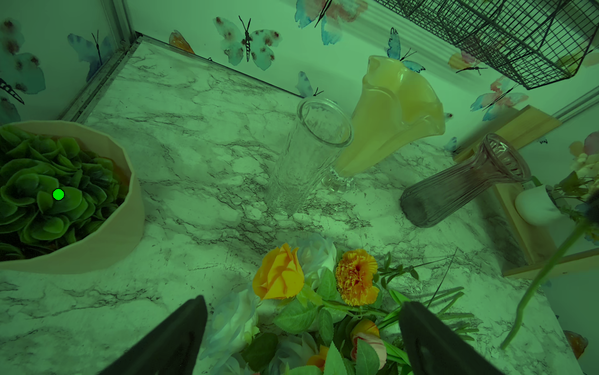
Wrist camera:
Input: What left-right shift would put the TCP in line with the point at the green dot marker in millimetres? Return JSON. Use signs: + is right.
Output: {"right_mm": -225}
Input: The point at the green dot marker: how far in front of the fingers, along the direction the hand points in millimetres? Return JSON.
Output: {"answer_mm": 109}
